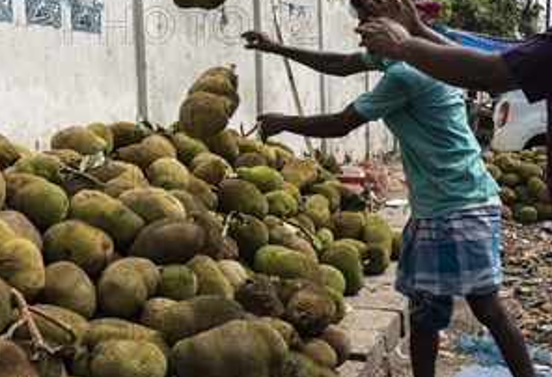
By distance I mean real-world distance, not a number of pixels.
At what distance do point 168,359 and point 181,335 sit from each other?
132 mm

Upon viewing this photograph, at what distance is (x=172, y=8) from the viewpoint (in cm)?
728

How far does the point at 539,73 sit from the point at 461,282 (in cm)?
148

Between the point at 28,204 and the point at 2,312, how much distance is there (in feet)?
2.98

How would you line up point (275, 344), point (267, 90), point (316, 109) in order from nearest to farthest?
point (275, 344)
point (267, 90)
point (316, 109)

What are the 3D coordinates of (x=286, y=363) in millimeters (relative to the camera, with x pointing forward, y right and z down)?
(3545, 40, 682)

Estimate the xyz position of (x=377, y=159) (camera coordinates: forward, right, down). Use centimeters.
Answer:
(1715, 189, -53)

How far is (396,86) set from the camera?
3739 mm

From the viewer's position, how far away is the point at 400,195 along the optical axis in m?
11.6

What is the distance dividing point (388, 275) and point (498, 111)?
23.6 feet

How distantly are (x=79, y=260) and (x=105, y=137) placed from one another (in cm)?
172

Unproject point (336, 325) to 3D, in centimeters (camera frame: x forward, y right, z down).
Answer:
(455, 30, 69)

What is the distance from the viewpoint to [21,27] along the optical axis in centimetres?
530

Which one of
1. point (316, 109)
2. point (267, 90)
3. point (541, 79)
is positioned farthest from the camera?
point (316, 109)

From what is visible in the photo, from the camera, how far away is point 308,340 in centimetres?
401

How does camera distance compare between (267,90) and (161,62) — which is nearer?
(161,62)

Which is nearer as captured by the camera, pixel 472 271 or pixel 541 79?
pixel 541 79

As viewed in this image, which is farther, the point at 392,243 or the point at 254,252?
the point at 392,243

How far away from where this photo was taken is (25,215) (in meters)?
3.75

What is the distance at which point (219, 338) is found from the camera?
3.15m

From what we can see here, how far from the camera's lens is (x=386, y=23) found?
9.04 ft

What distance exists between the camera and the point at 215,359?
3108mm

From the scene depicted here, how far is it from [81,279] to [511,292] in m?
4.28
